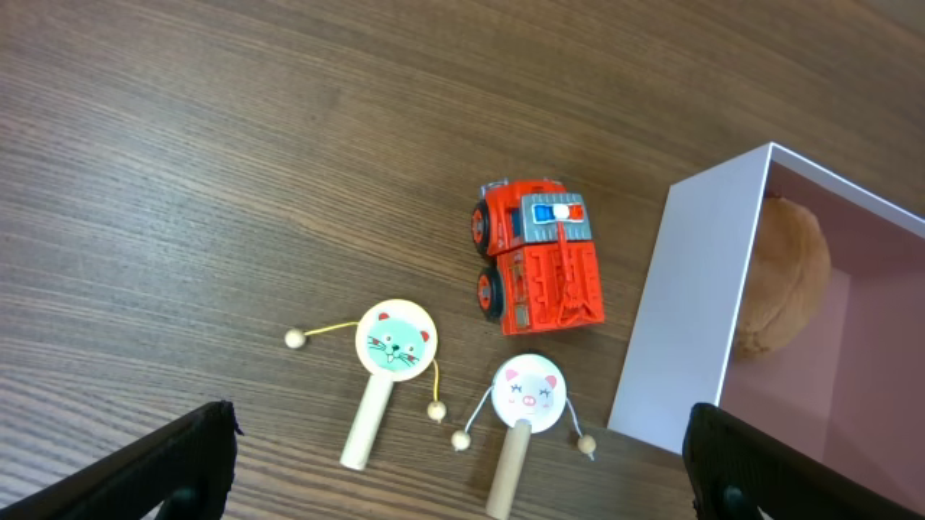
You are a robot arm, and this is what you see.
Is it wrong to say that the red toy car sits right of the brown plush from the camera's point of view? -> yes
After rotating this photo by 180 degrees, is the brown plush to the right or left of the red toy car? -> left
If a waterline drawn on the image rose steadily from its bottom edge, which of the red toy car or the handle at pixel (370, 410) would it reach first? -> the handle
